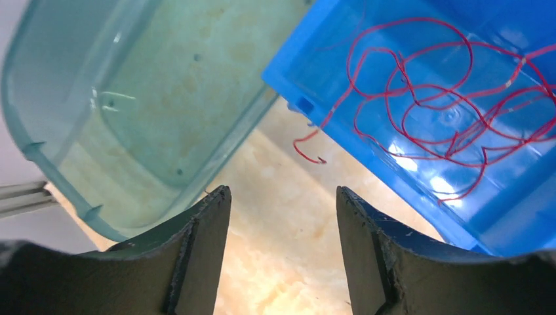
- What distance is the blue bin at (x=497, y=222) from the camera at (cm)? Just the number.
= 25.0
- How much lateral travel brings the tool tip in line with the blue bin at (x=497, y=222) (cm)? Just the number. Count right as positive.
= +19.2
